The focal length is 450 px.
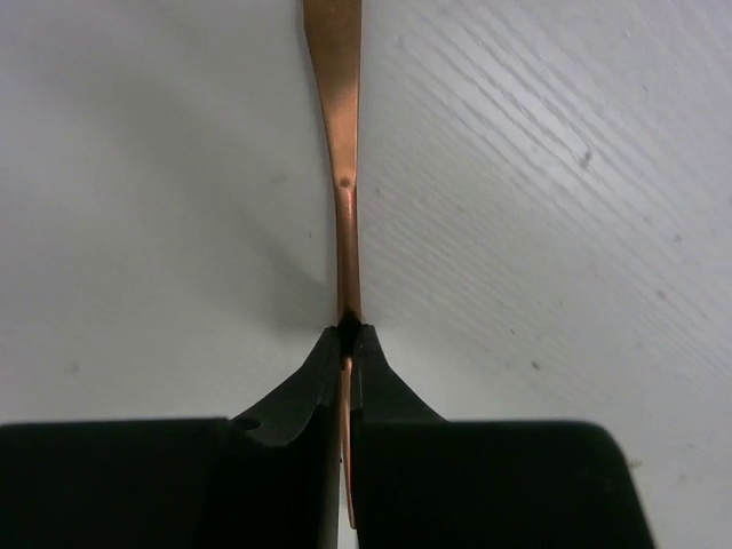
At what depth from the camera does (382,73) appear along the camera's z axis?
12.3 centimetres

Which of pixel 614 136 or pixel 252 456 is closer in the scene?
pixel 252 456

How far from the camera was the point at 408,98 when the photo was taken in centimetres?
12.6

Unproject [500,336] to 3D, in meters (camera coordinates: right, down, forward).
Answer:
(0.046, 0.021, 0.159)

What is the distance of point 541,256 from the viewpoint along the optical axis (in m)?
0.147

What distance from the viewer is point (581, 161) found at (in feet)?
0.443

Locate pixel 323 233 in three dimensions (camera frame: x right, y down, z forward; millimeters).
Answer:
(-14, -14, 141)

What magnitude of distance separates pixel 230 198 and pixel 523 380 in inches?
4.75

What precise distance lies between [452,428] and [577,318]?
0.140 metres

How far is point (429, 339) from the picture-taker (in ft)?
0.519

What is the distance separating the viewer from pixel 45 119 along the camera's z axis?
0.125 metres

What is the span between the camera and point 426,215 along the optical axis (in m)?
0.140

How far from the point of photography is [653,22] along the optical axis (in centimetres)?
12.1

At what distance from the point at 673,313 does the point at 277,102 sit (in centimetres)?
15.0

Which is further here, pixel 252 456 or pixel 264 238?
pixel 264 238

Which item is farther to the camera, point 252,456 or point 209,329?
point 209,329

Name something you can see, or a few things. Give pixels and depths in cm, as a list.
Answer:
- thin copper utensil (343,172): 13.1 cm

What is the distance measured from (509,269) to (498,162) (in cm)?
3.5
